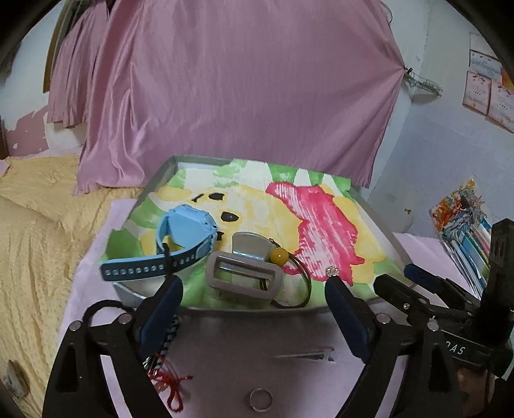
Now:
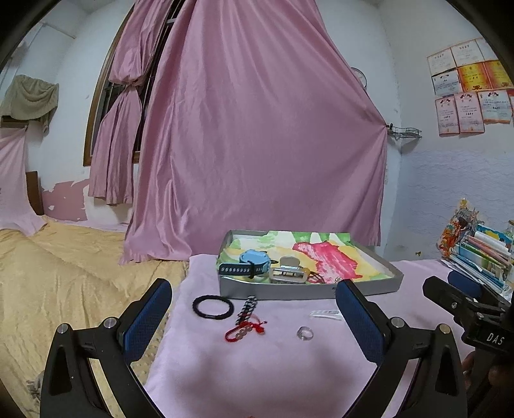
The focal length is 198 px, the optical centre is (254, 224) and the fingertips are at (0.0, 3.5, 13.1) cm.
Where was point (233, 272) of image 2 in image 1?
[130, 275]
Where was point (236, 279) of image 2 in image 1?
[135, 291]
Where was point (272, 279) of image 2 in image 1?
[207, 284]
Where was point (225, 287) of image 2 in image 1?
[123, 296]
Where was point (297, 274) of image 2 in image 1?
[263, 269]
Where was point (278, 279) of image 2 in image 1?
[221, 285]
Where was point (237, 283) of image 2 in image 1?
[136, 297]
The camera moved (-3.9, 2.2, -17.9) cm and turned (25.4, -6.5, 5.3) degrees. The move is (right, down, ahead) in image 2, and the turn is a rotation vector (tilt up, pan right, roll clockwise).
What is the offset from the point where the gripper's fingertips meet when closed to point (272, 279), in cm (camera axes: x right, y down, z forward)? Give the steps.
Same point in image 1: (207, 284)
Lens distortion: small
Without the rotation = (207, 284) rotated by (-25.4, 6.5, -5.3) degrees = (232, 406)
Disparity in y = 406 - 279 = 127 px
Pixels from centre = 406 - 224 = 182 px
Depth = (focal length * move down - pixels from centre * move ahead) / disparity = (198 * 2.2 - 182 * (-17.9)) / 127 = (435.6 - (-3257.8)) / 127 = 3693.4 / 127 = 29.1 cm
Right of the camera ~ 2.8 cm
Down from the camera ~ 8.3 cm
From the fingertips = (right, down, depth) - fingertips = (2.8, 8.3, 29.1) - (0.0, 3.5, 13.1) = (2.8, 4.8, 16.0) cm
Would the fingertips close on that exact spot? no
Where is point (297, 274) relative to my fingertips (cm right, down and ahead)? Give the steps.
Same point in image 1: (263, 269)
Lens distortion: small
Without the rotation = (263, 269) rotated by (-25.4, 6.5, -5.3) degrees = (301, 379)
Disparity in y = 379 - 274 = 105 px
Pixels from centre = 379 - 224 = 155 px
Depth = (focal length * move down - pixels from centre * move ahead) / disparity = (198 * 2.2 - 155 * (-17.9)) / 105 = (435.6 - (-2774.5)) / 105 = 3210.1 / 105 = 30.6 cm
Right of the camera ~ 7.0 cm
Down from the camera ~ 8.0 cm
From the fingertips = (right, down, depth) - fingertips = (7.0, 8.0, 30.6) - (0.0, 3.5, 13.1) = (7.0, 4.5, 17.5) cm
Would the fingertips close on that exact spot? no
